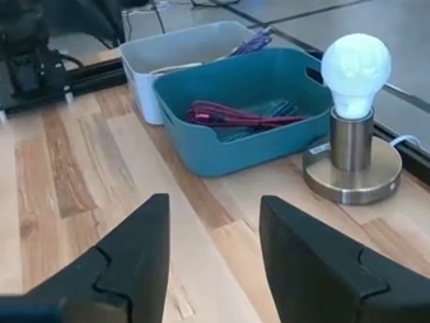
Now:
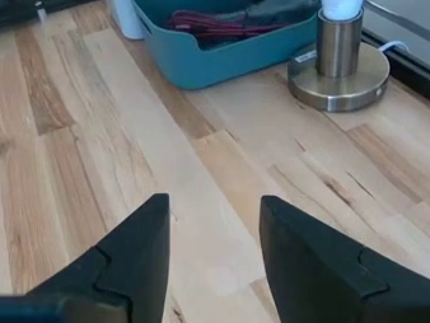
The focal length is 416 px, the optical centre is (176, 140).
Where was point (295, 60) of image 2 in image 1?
[310, 151]
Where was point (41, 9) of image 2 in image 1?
[68, 93]
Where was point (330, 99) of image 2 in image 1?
[344, 193]
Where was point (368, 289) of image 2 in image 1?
on the gripper
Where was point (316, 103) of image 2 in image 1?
[331, 195]
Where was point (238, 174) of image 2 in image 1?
[255, 267]
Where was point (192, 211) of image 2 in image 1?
[210, 304]
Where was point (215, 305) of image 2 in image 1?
out of view
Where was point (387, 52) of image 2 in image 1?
[398, 146]
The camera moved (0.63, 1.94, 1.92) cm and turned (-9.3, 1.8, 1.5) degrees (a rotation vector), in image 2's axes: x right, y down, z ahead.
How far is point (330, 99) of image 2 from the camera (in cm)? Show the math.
In image 1: (344, 193)
Lens distortion: small
With the camera's turn undone = (344, 193) rotated by (9.3, -1.8, -1.5) degrees = (328, 121)
Shift in y = 121 - 99 = 22 px
Pixels from centre = 121 - 140 = -19 px
Depth = (focal length × move down - pixels from centre × move ahead) / shift = (416 × 1.94 - (-19) × 1.92) / 22 = (807.04 - (-36.48)) / 22 = 843.52 / 22 = 38.3 cm
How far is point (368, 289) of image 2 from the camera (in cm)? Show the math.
In image 1: it moves with the camera, so can't triangulate
Estimated depth ≈ 6.0 cm
